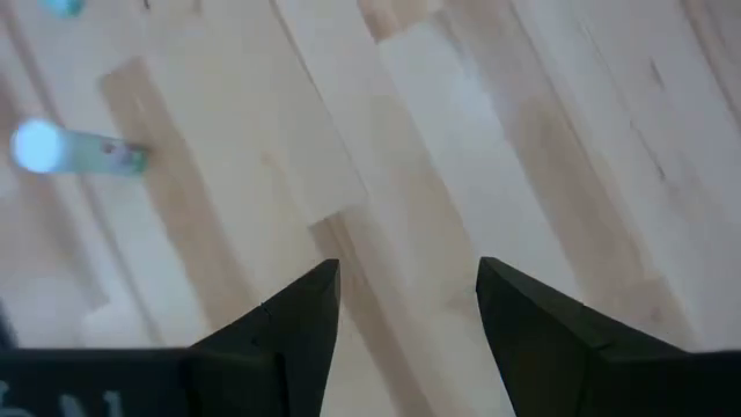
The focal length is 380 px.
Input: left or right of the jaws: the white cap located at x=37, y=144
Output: Left, I think.
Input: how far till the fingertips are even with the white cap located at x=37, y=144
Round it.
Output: Roughly 9 cm ahead of the tips.
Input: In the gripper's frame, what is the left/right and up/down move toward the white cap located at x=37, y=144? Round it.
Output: Move 18 cm to the left and 2 cm up.
